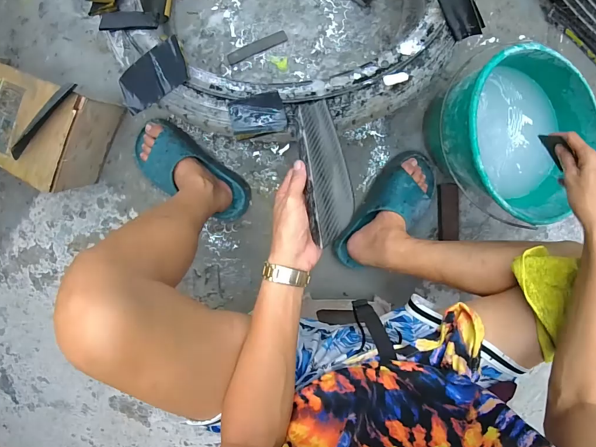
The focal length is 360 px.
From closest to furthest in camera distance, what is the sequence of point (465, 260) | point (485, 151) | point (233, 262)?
point (465, 260) → point (485, 151) → point (233, 262)

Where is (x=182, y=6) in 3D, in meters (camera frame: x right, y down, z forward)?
(-0.239, -0.445, 0.609)

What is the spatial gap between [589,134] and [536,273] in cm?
29.4

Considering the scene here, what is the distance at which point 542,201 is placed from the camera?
1.702 feet

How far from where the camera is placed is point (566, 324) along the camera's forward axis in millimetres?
323

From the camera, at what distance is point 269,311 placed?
388 millimetres

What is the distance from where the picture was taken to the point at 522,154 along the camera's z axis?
542 mm

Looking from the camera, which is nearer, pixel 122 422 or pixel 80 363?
pixel 80 363

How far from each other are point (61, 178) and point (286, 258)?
44.4 cm

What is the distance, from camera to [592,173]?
0.306m

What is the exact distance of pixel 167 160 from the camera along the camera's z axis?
23.81 inches

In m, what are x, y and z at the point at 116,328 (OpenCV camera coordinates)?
(-0.153, 0.083, 0.264)

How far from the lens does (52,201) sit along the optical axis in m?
0.687

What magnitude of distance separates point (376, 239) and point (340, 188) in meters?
0.223

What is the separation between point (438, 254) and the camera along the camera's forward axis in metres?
0.541

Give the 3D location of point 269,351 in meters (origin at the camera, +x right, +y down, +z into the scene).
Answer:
(-0.032, 0.137, 0.371)

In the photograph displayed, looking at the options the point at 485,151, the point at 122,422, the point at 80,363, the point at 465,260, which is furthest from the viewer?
the point at 122,422

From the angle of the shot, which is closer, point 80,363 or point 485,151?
point 80,363

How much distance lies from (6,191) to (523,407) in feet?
4.963

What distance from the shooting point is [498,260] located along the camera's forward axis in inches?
18.36

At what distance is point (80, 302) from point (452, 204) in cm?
67.5

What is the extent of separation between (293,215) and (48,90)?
1.538 feet
